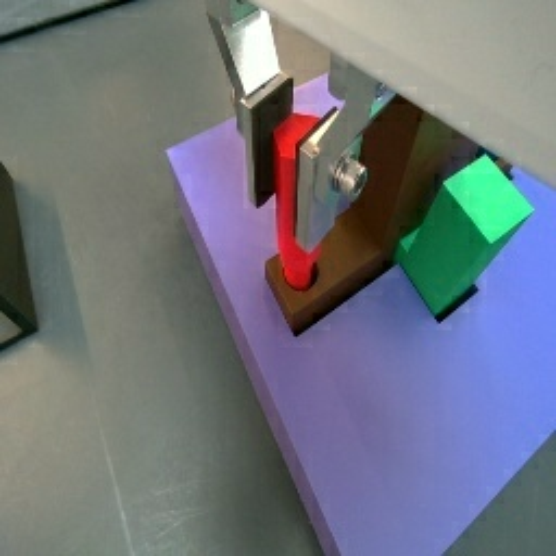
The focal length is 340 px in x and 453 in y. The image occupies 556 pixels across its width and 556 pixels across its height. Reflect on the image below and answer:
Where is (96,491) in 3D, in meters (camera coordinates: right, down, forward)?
(-0.105, 0.097, 0.202)

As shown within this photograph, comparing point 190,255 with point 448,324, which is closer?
point 448,324

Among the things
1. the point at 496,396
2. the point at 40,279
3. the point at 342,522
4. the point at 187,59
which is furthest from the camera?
the point at 187,59

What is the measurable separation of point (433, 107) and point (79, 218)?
0.920 feet

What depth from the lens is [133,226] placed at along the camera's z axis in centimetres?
27.3

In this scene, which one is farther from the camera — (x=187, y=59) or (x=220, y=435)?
(x=187, y=59)

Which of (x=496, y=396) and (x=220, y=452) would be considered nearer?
(x=496, y=396)

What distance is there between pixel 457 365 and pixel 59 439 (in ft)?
0.786

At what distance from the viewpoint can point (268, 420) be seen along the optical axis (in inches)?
8.29

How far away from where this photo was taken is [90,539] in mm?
193

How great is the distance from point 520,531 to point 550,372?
3.07 inches

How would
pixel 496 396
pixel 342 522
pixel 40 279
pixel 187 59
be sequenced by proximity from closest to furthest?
pixel 342 522
pixel 496 396
pixel 40 279
pixel 187 59

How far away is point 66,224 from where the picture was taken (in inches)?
10.68

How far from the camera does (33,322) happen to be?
0.766ft

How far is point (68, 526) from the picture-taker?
195 mm

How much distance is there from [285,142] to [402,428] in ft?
0.392

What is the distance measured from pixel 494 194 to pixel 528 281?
77 mm

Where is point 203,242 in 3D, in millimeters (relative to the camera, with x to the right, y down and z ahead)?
(-43, -17, 214)

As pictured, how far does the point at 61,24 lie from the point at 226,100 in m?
0.203

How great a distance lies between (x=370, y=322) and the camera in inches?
7.47

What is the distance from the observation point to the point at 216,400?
0.224 metres

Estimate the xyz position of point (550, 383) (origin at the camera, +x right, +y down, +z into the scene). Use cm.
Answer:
(15.0, 4.3, 18.0)

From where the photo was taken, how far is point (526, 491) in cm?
21.0
